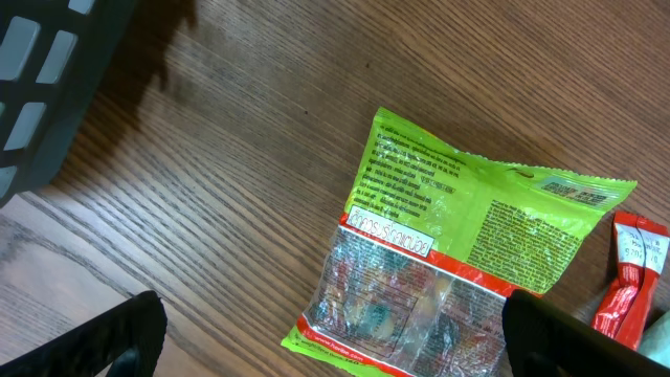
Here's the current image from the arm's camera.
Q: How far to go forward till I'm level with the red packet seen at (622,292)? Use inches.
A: 3.3 in
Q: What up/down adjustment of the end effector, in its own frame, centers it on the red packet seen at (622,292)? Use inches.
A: Down 2.8 in
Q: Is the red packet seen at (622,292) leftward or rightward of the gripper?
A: Right
